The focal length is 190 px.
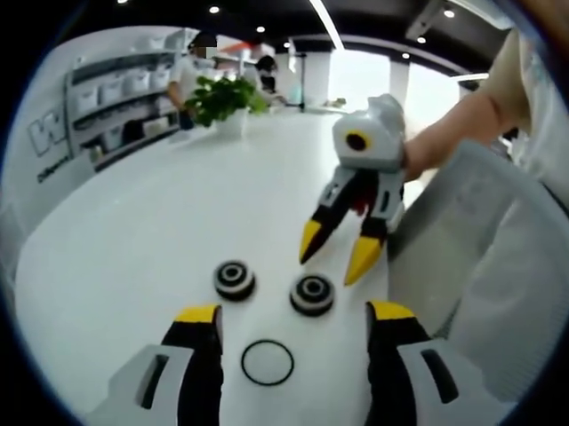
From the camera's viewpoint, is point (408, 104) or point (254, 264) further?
point (408, 104)

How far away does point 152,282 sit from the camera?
177mm

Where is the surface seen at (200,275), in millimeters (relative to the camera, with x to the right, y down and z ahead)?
(-103, 66, 194)

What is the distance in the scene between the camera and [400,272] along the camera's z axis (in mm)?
242

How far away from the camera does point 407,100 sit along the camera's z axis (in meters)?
3.569

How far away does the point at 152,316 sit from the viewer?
142mm

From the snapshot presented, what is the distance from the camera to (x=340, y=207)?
0.216m

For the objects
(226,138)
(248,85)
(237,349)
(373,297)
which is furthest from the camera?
(226,138)

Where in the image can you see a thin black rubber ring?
(244, 362)

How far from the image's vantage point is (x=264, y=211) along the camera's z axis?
300 millimetres

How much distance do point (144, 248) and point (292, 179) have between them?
12.22 inches

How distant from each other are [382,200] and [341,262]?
0.089 meters

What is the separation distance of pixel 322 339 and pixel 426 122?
17.723 ft

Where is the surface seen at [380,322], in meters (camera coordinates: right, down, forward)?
(0.045, 0.052, 0.075)

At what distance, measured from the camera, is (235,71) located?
262.8cm

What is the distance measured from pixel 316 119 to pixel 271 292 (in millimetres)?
1377

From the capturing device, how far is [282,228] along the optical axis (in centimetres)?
26.7

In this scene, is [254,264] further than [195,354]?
Yes
